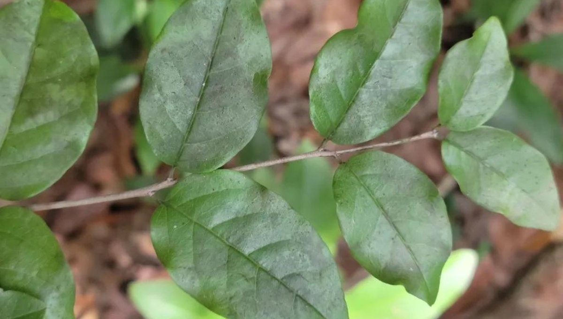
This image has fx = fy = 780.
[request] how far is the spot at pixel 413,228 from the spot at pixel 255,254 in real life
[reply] roughly 5.2 centimeters
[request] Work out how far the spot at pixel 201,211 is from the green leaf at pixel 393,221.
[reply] roughly 6.2 centimeters
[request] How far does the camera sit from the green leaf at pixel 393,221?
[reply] roughly 25.3 centimeters
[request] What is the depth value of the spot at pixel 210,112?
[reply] roughly 24.6 centimeters
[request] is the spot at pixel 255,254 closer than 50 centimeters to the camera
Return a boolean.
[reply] true
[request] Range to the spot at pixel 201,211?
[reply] roughly 24.8 centimeters
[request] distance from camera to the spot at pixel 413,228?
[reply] roughly 25.3 centimeters
